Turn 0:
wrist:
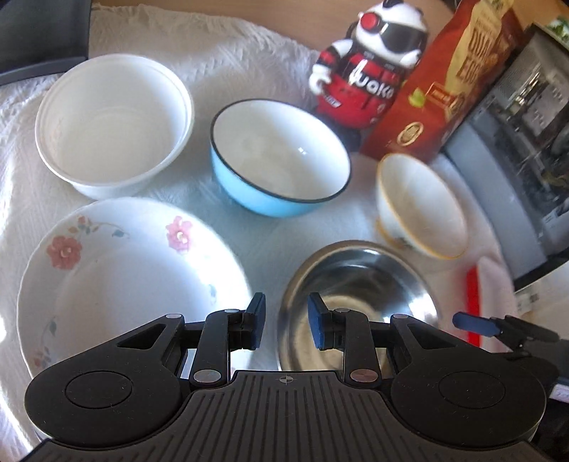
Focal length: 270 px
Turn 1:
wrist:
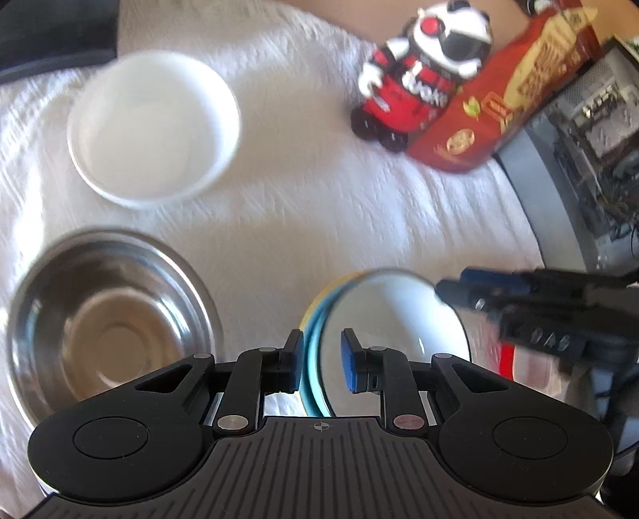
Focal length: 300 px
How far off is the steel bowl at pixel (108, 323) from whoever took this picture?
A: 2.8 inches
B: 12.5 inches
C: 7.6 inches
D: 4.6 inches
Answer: C
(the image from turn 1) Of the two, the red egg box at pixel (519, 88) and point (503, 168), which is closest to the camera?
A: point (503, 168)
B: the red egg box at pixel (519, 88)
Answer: B
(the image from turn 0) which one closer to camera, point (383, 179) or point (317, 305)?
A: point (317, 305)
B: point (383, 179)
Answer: A
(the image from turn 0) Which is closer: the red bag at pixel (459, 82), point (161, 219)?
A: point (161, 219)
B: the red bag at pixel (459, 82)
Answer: A
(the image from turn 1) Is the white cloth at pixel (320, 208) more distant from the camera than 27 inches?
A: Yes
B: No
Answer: B
